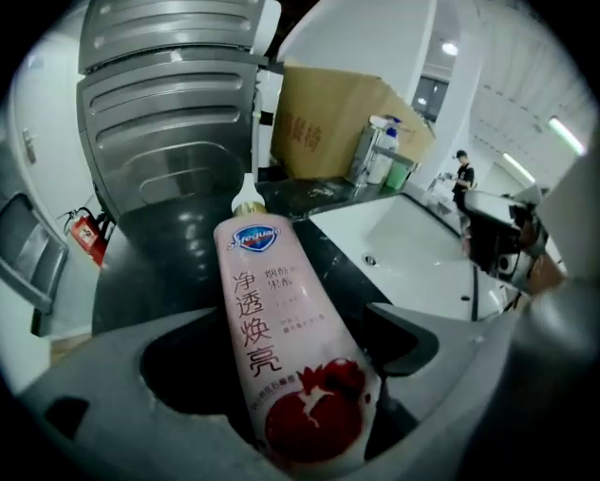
Query: farther from camera: the spot at (354, 255) than the spot at (247, 247)?
Result: yes
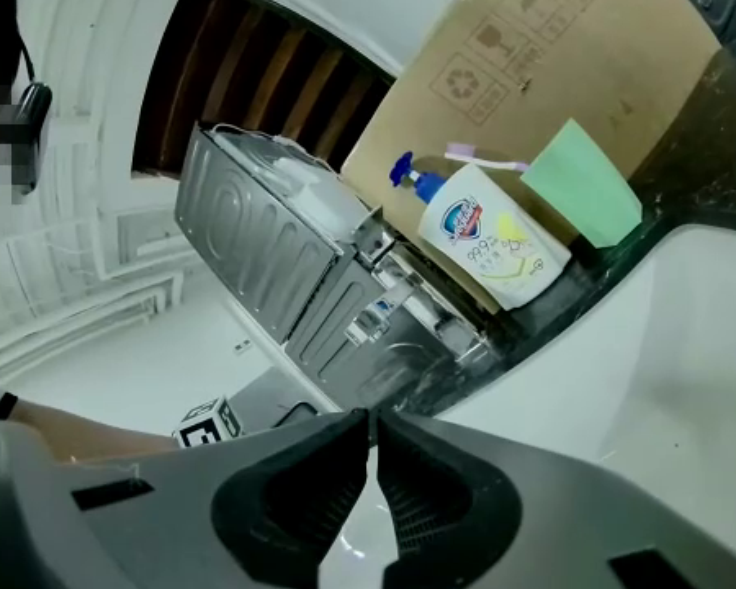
Query: farther from camera: the spot at (197, 432) than the spot at (273, 74)?
Result: no
